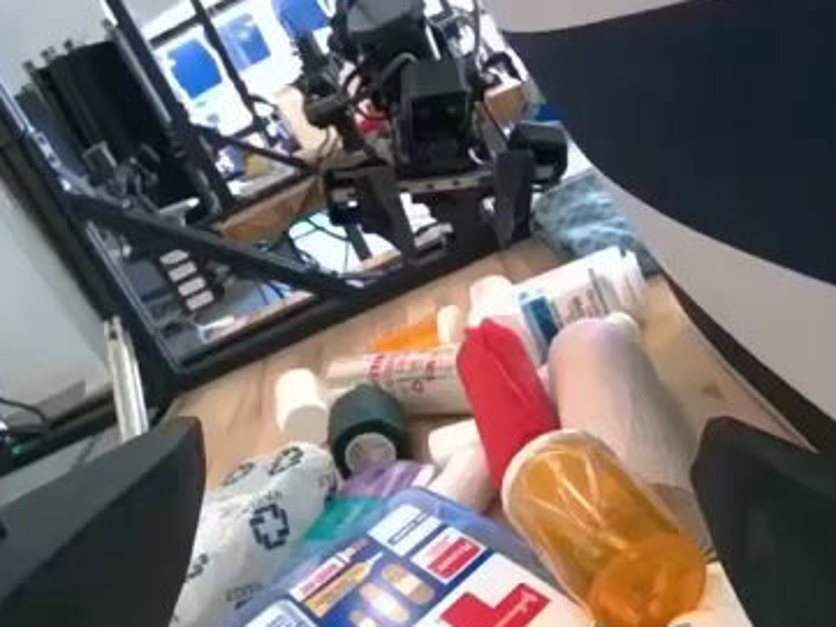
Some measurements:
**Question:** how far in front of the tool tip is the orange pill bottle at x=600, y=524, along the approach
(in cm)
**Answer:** 11.1

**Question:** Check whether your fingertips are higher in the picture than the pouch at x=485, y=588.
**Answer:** yes

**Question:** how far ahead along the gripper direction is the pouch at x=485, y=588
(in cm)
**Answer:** 12.7

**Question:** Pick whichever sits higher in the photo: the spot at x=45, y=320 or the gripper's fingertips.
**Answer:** the spot at x=45, y=320

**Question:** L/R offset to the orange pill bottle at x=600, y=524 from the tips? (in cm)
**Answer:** 5.4 to the right

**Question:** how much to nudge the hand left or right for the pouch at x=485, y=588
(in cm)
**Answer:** 2.0 to the right

